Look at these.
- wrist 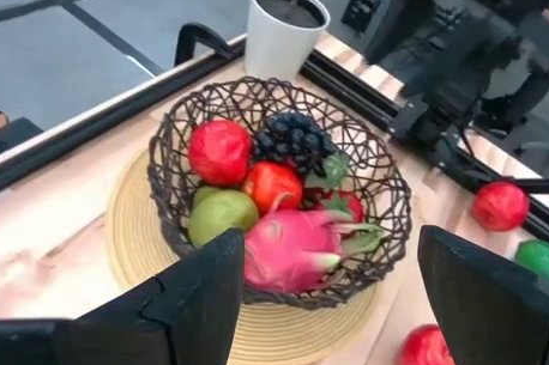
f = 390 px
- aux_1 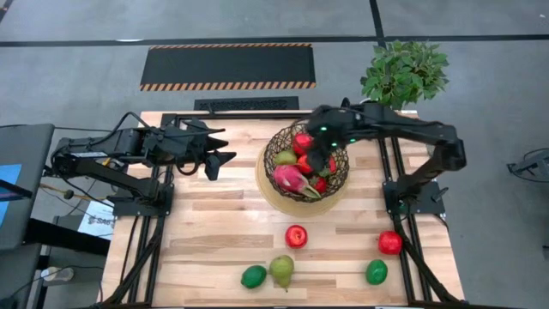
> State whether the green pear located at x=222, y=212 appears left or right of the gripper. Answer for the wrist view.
Easy: left.
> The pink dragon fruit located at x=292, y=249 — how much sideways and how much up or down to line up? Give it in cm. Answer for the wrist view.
Roughly 1.4 cm to the left and 14.1 cm down.
